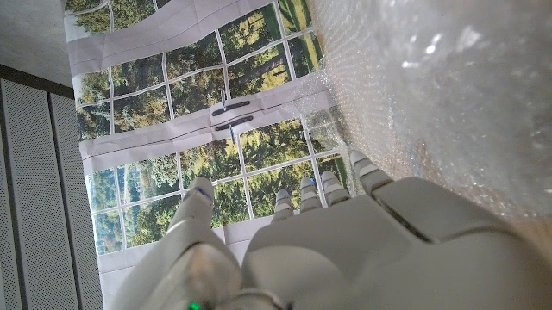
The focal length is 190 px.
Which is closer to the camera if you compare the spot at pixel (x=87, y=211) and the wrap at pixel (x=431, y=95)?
The wrap at pixel (x=431, y=95).
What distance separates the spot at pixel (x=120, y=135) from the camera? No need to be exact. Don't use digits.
Sixty-one centimetres.
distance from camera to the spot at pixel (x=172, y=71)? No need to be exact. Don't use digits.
Sixty-two centimetres.
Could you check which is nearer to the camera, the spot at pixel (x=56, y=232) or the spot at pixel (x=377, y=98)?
The spot at pixel (x=377, y=98).
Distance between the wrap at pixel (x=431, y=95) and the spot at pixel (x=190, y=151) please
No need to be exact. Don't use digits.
Fifty-eight centimetres.
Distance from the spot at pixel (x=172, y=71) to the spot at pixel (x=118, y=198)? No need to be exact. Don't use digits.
Forty centimetres.
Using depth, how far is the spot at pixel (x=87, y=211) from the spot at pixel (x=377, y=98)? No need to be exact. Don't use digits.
One hundred sixty-four centimetres.
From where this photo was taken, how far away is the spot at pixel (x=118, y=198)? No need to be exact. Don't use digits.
Fifty-eight centimetres.
